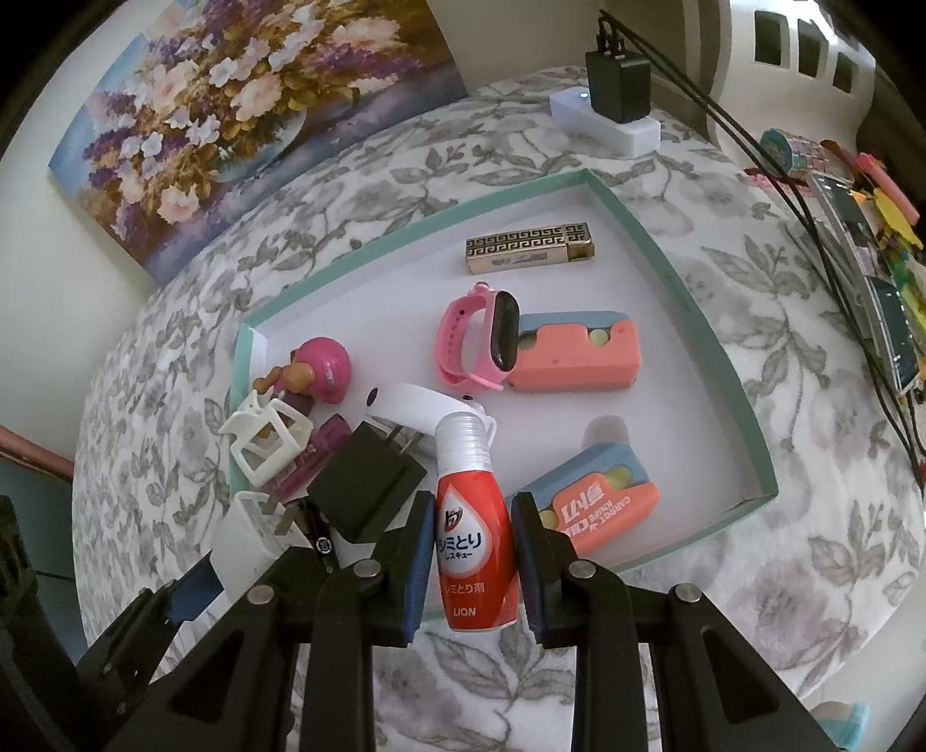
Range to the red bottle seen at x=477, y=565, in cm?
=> 10.2cm
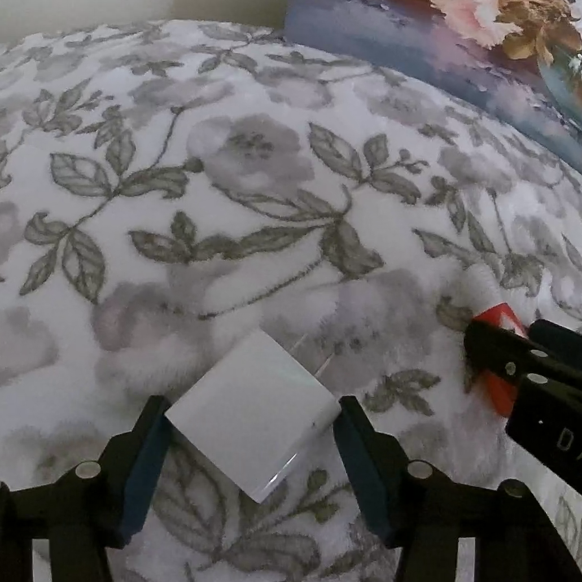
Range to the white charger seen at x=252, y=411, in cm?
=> 10.3cm
